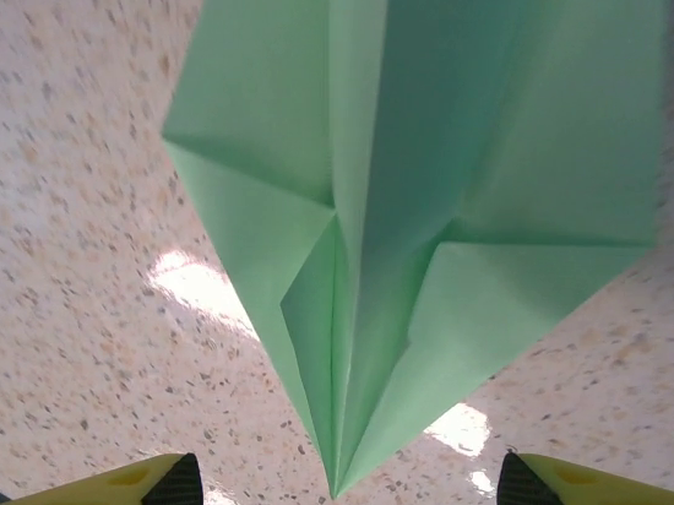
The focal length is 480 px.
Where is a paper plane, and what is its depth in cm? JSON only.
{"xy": [414, 184], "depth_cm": 12.3}
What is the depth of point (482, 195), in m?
0.133
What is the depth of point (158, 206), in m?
0.167
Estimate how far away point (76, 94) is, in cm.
16.2
